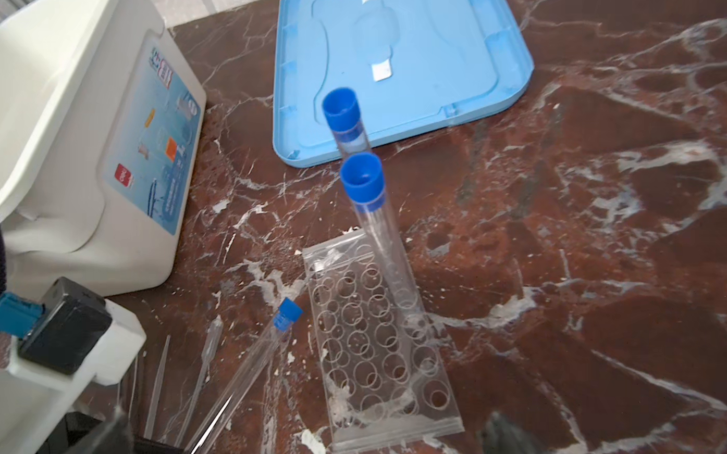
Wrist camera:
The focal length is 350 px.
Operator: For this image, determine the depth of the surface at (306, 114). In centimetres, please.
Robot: 39.2 centimetres.
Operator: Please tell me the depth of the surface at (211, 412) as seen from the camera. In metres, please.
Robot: 0.269 metres.
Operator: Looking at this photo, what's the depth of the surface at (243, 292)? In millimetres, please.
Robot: 313 millimetres.
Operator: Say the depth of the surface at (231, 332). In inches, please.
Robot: 11.7 inches.
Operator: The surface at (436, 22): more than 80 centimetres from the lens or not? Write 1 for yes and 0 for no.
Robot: 0
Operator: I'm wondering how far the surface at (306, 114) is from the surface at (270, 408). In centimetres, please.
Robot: 28.1 centimetres.
